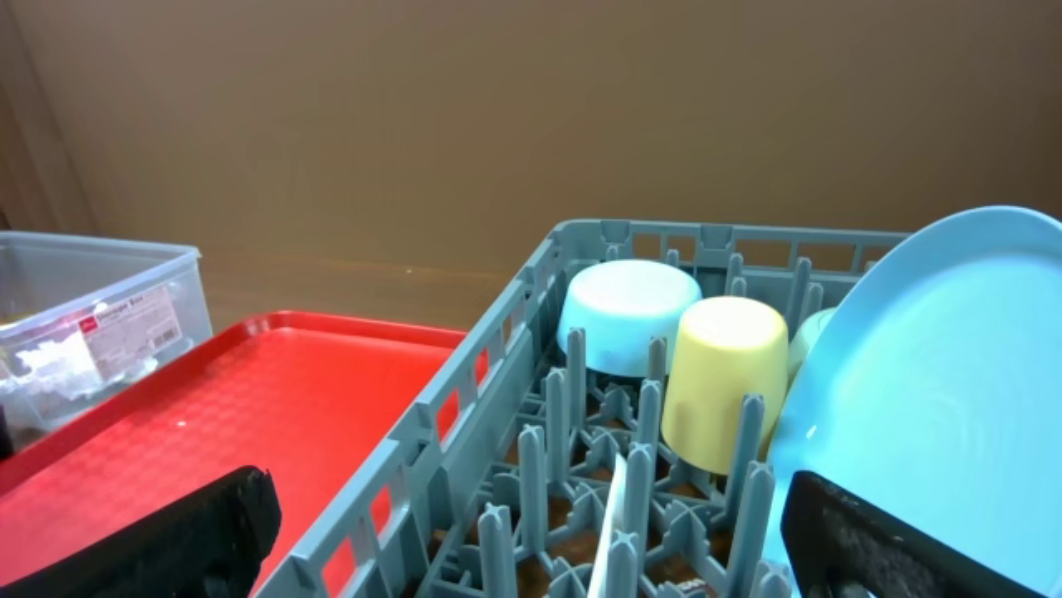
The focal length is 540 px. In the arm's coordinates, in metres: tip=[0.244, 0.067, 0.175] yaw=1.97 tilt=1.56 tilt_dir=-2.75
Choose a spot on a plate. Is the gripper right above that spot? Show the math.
Plate: pixel (920, 421)
Spot straight below the gripper: below the image
Error right in the image ≈ 0.165 m
Error up in the image ≈ 0.113 m
Image right, in the arm's axes = (cos(yaw), sin(yaw)) = (cos(1.97), sin(1.97)) = (-0.389, 0.921)
Image up, in the arm's axes = (-sin(yaw), cos(yaw)) = (-0.921, -0.389)
Move = error right * image right + error up * image up = 0.165 * (-0.389, 0.921) + 0.113 * (-0.921, -0.389) = (-0.168, 0.108) m
Goal = tip + move = (0.244, 0.067) + (-0.168, 0.108) = (0.076, 0.175) m
Length of the move = sqrt((-0.168)^2 + 0.108^2) = 0.200 m
Lined up (within 0.02 m)? 0.200 >= 0.02, so no
